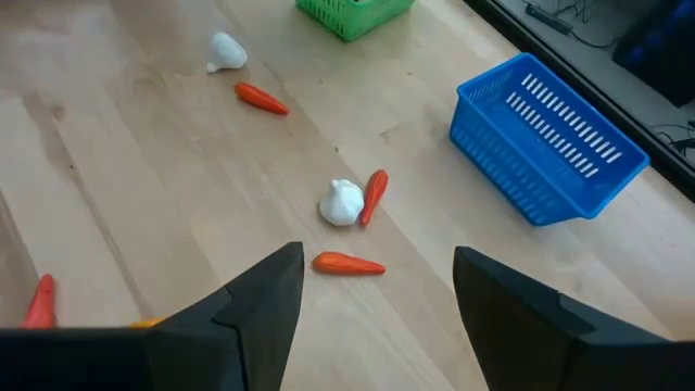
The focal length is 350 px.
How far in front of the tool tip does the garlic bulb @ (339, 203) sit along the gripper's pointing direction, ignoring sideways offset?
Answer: About 15.5cm, forward only.
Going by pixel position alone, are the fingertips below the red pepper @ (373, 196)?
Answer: Yes.
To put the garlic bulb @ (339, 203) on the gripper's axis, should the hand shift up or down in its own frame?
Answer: Move the gripper down.
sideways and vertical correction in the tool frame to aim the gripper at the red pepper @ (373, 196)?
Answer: Shift 1.0cm to the right and 4.8cm down.
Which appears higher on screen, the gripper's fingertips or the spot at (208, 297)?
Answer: The gripper's fingertips are higher in the photo.
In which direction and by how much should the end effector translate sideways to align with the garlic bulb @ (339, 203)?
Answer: Roughly 1.7cm to the left.
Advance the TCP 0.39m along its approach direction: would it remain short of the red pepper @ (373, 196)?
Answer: No
